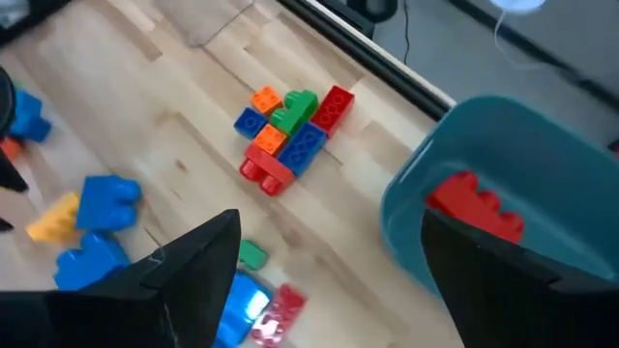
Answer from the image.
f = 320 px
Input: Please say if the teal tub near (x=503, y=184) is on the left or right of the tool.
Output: right
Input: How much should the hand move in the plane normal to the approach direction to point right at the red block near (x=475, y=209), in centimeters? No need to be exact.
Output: 17 cm to the right / 10 cm down
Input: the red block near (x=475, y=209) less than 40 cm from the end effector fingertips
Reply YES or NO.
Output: YES
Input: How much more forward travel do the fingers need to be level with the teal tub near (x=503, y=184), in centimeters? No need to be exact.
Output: 24 cm
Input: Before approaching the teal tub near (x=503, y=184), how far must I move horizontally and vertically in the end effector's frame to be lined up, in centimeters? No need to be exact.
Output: 22 cm to the right / 9 cm down
